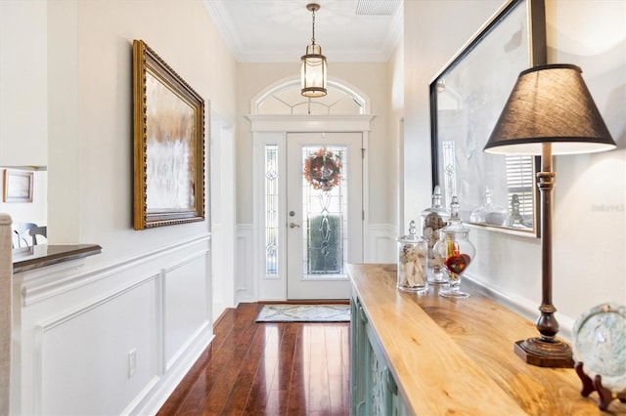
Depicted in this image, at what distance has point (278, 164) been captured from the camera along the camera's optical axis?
15.6 feet

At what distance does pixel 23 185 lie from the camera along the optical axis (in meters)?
4.22

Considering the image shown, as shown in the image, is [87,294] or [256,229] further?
[256,229]

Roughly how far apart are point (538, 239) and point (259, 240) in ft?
12.5

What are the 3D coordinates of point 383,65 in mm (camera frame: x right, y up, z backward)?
(847, 1700, -4711)

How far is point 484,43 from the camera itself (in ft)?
4.78

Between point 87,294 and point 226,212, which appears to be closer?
point 87,294

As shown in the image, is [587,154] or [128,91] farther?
[128,91]

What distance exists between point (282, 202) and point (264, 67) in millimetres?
1623

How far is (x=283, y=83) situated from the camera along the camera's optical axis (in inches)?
185

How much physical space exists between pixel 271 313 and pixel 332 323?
2.36 feet

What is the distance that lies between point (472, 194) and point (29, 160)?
184 cm

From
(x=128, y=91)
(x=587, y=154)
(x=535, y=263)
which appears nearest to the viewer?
(x=587, y=154)

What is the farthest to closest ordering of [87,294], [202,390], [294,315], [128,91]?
[294,315] > [202,390] > [128,91] > [87,294]

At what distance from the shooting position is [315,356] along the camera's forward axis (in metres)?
3.10

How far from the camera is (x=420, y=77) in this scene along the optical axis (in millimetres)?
2324

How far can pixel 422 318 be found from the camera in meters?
1.15

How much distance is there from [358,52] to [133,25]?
3.07 metres

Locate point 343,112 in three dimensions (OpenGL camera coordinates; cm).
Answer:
(38, 117, -485)

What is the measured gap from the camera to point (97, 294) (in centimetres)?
175

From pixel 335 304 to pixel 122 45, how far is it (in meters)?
3.59

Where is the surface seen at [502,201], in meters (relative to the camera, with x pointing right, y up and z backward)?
(0.64, 0.02, -1.34)

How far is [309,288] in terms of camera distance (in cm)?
480
